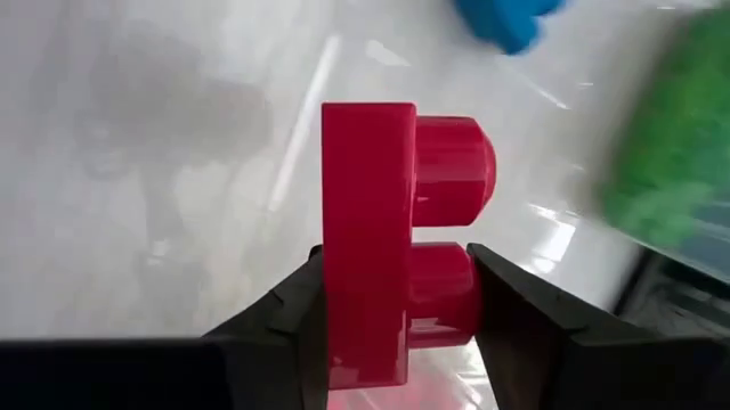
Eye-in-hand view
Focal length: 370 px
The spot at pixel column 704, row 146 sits 303 millimeters from the camera.
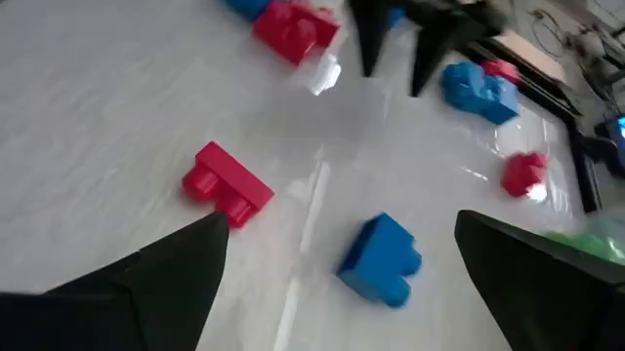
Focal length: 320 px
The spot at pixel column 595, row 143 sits 524 millimeters from the camera.
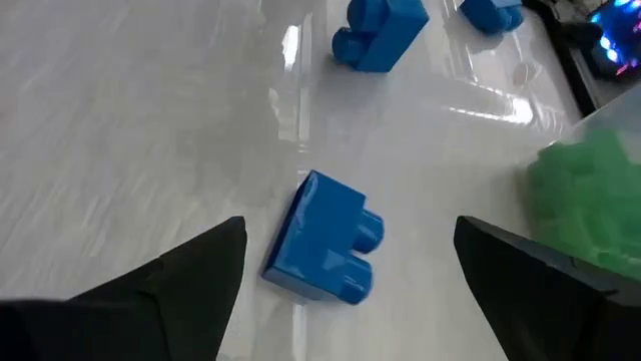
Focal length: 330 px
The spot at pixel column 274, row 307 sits 186 millimeters from the camera.
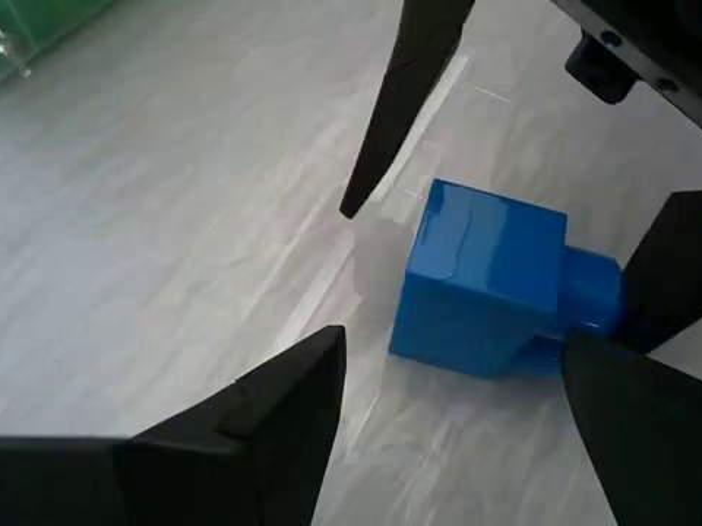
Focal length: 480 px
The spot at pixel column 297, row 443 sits 77 millimeters from the camera.
